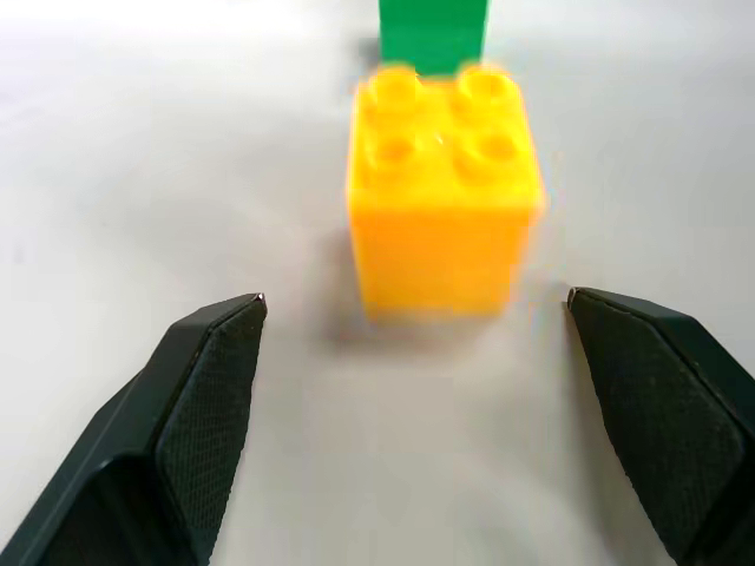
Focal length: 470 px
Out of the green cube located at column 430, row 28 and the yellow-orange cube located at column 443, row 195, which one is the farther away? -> The green cube
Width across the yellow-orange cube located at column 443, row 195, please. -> 31 mm
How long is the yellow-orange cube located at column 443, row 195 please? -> 46 mm
